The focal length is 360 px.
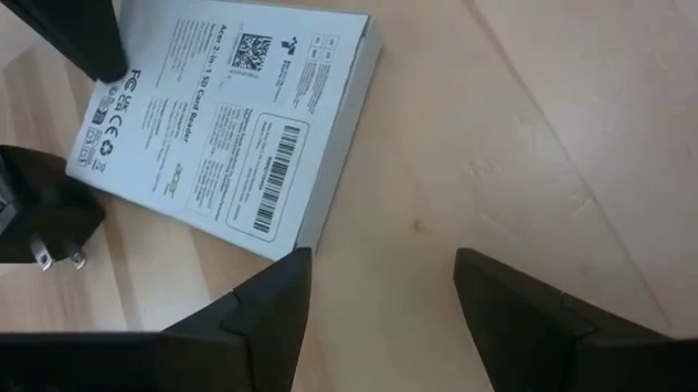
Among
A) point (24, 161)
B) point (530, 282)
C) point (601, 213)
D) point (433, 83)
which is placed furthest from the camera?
point (24, 161)

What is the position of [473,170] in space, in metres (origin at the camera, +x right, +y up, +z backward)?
(0.040, 0.008, -0.116)

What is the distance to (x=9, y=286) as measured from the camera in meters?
0.18

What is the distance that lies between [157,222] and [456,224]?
12.4cm

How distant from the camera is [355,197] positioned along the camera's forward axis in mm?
127

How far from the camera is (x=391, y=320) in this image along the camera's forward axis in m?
0.12

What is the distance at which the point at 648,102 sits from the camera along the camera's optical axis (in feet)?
0.34

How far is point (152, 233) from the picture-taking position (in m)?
0.15

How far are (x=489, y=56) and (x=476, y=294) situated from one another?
0.256 ft

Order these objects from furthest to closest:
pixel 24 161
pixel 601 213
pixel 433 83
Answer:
1. pixel 24 161
2. pixel 433 83
3. pixel 601 213

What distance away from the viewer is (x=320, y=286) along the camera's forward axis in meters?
0.13

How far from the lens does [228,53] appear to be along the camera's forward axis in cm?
13.1

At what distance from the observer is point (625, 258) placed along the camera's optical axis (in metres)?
0.10

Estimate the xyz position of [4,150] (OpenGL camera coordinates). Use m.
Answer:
(-0.139, 0.018, -0.144)

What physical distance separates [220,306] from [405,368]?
2.84 inches

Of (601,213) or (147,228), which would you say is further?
(147,228)

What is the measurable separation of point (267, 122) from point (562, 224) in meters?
0.10

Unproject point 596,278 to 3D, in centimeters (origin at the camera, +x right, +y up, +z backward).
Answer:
(7.1, -2.4, -10.1)

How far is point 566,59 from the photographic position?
0.11m

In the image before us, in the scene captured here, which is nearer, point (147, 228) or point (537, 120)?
point (537, 120)

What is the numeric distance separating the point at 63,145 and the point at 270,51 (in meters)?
0.13

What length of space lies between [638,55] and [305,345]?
14.0 cm
